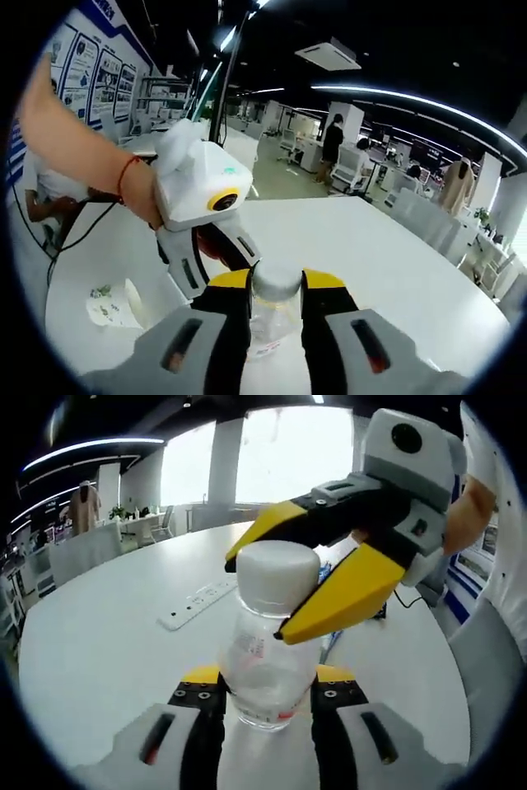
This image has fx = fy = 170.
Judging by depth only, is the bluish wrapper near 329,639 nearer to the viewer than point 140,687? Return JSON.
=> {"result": false}
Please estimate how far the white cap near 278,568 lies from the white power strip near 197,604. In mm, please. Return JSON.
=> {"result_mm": 304}
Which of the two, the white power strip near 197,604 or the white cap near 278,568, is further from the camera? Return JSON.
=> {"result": "white power strip"}
